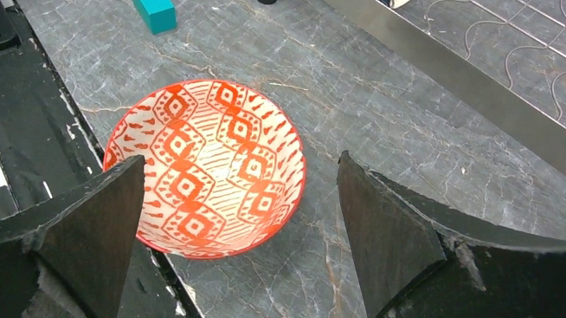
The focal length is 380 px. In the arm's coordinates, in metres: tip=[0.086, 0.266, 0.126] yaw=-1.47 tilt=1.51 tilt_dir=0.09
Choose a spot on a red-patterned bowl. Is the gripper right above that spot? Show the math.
Red-patterned bowl: at (215, 137)
Spot straight below the gripper: (231, 238)
Gap right in the image ≈ -0.013 m
Gap up in the image ≈ 0.076 m
Image right, in the arm's axes = (cos(yaw), sin(yaw)) = (cos(-1.47), sin(-1.47)) = (0.101, -0.995)
Image up, in the arm's axes = (-sin(yaw), cos(yaw)) = (0.995, 0.101)
Move = gap right * image right + gap up * image up = -0.013 * (0.101, -0.995) + 0.076 * (0.995, 0.101) = (0.074, 0.021) m
Goal = tip + move = (0.086, 0.266) + (0.074, 0.021) = (0.160, 0.287) m
Distance to move = sqrt(0.074^2 + 0.021^2) = 0.077 m
Lined up (within 0.02 m)? 0.077 >= 0.02, so no
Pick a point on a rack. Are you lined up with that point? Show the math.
Rack: at (502, 30)
Spot straight below the gripper: (231, 238)
Gap right in the image ≈ 0.287 m
Gap up in the image ≈ 0.237 m
Image right, in the arm's axes = (cos(yaw), sin(yaw)) = (cos(-1.47), sin(-1.47)) = (0.101, -0.995)
Image up, in the arm's axes = (-sin(yaw), cos(yaw)) = (0.995, 0.101)
Move = gap right * image right + gap up * image up = 0.287 * (0.101, -0.995) + 0.237 * (0.995, 0.101) = (0.265, -0.262) m
Goal = tip + move = (0.086, 0.266) + (0.265, -0.262) = (0.351, 0.004) m
Distance to move = sqrt(0.265^2 + (-0.262)^2) = 0.373 m
Lined up (within 0.02 m)? 0.373 >= 0.02, so no
